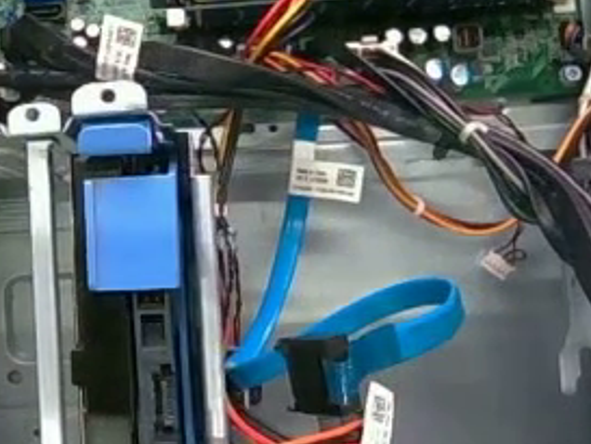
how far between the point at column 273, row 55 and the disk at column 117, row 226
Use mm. I get 121 mm.
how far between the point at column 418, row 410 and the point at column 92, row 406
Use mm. I get 191 mm.
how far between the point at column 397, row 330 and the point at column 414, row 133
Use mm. I get 87 mm.
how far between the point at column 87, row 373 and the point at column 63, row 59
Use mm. I get 116 mm.
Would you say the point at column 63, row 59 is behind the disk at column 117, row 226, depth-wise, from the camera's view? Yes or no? yes
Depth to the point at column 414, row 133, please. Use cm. 28.8 cm or so.
